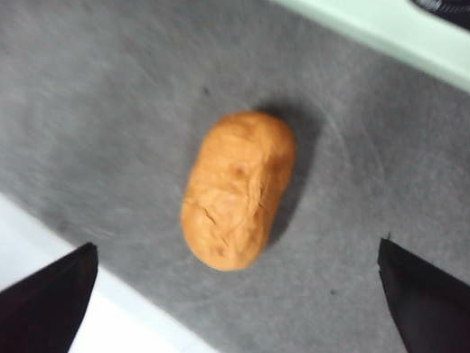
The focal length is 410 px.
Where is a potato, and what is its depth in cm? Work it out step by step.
Position in the image: (241, 172)
Opposite edges: (208, 264), (262, 113)
Apparent span = sqrt((262 - 208)**2 + (264 - 113)**2) = 160 px
True span ~ 8.6 cm
Depth = focal length * true span / apparent span = 410 * 8.6 / 160 = 22.0 cm
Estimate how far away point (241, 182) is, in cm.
20.9
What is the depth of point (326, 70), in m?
0.245
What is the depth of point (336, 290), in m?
0.243
